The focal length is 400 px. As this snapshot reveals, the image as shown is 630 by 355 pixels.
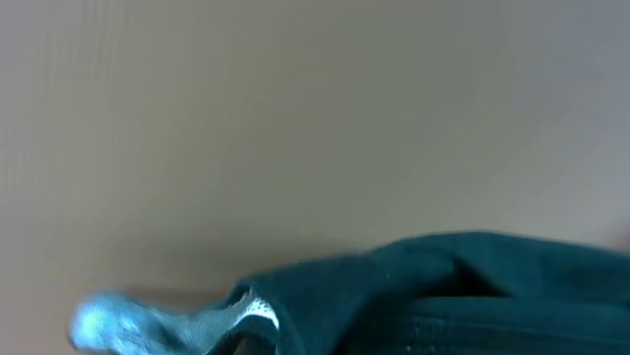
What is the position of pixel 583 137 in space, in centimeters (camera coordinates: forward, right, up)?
(47.6, 31.7, 4.7)

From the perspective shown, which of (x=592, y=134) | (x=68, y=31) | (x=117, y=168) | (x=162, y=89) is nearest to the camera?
(x=68, y=31)

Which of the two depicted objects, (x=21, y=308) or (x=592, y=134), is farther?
(x=592, y=134)

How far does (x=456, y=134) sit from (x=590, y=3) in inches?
6.50

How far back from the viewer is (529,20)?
1.182 ft

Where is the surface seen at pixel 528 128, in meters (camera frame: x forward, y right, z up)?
(0.441, 0.234, 0.054)

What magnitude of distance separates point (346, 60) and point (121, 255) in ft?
0.920

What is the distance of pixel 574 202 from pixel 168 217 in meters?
0.530

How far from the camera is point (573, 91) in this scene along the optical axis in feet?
1.405

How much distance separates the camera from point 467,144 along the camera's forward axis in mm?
426

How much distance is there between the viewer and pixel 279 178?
378 millimetres

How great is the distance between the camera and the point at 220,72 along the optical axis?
306mm

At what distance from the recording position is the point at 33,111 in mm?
284

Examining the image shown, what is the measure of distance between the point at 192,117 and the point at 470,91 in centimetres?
26.2

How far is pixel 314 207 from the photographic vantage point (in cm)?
41.1

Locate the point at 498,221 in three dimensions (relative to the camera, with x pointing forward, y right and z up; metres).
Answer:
(0.518, 0.235, -0.057)

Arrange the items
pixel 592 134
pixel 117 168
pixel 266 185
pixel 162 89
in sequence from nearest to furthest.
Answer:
pixel 162 89 < pixel 117 168 < pixel 266 185 < pixel 592 134

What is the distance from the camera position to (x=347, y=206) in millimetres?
422

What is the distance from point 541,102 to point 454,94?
0.375 ft

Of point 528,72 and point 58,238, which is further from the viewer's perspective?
point 528,72

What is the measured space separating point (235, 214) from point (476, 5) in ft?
0.942

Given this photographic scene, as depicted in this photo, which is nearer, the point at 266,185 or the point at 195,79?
the point at 195,79

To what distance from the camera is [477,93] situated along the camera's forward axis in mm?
392
